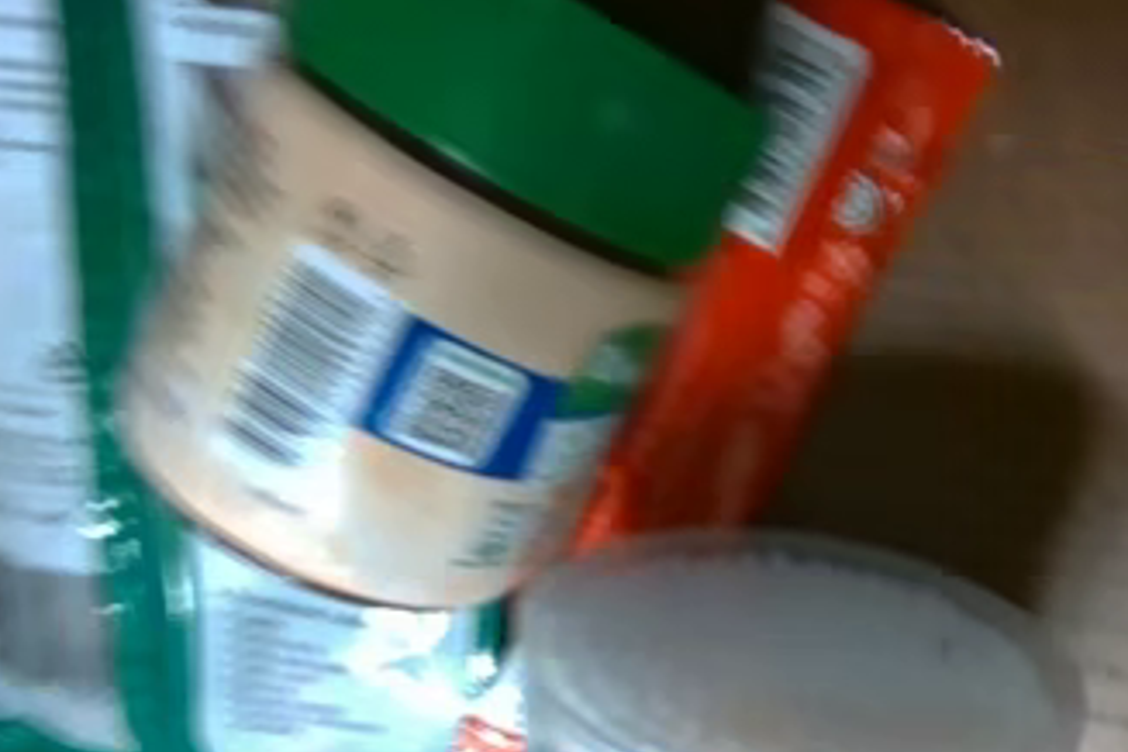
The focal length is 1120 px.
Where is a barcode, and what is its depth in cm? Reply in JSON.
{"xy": [808, 81], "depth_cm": 16.7}
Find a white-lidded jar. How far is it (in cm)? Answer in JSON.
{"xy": [808, 708], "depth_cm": 14.6}
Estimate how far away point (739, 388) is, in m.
0.185
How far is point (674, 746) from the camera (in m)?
0.136
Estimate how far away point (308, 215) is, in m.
0.133
